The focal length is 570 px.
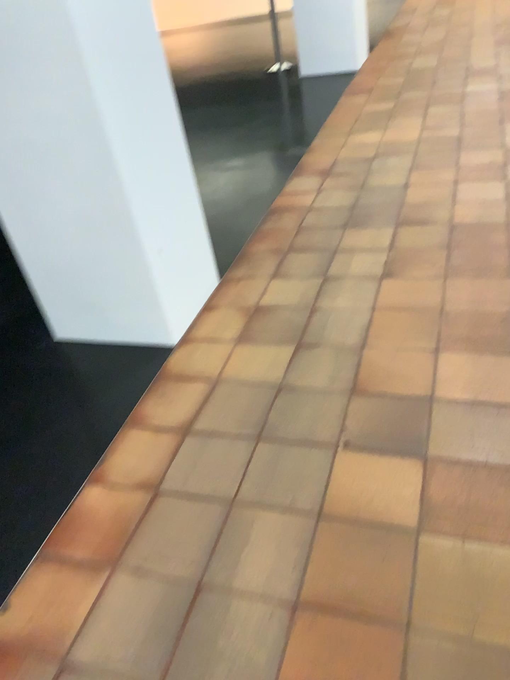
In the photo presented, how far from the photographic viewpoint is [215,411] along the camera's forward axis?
1.93 meters

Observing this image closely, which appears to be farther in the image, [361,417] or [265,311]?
[265,311]

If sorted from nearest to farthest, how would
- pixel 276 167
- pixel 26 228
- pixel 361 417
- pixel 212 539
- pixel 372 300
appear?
1. pixel 212 539
2. pixel 361 417
3. pixel 26 228
4. pixel 372 300
5. pixel 276 167

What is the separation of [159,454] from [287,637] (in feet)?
2.37

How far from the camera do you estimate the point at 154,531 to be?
5.16 ft

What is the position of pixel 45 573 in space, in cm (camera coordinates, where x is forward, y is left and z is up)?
(153, 56, -65)

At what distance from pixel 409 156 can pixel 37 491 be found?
2.94m

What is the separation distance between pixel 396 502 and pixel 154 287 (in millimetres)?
1170

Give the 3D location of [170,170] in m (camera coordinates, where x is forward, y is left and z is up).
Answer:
(2.19, 0.32, 0.63)

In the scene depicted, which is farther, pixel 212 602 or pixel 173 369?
pixel 173 369

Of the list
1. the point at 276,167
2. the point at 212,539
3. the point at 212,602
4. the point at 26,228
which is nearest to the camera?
the point at 212,602

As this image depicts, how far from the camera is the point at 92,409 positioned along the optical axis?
206 centimetres

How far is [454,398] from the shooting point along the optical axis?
178 cm

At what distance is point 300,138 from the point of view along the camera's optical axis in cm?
432

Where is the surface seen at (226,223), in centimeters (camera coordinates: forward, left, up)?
(321, 16, 62)

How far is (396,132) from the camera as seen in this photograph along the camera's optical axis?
4012 mm

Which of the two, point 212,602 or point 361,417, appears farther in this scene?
point 361,417

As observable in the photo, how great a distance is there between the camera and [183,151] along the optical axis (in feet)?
7.52

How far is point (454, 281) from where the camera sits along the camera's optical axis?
2.32 metres

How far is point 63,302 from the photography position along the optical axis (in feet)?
7.73

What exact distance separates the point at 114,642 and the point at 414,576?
2.37ft

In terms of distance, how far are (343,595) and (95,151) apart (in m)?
1.50

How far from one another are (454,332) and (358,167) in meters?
1.84
